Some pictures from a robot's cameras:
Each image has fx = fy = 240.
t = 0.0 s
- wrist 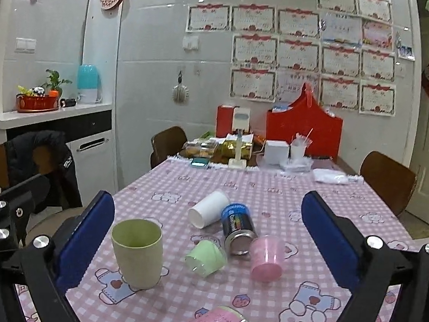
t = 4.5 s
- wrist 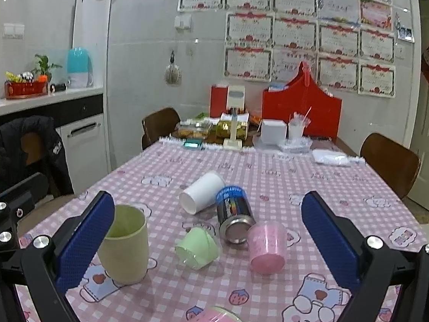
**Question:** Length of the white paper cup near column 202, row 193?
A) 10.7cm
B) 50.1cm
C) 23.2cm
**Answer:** A) 10.7cm

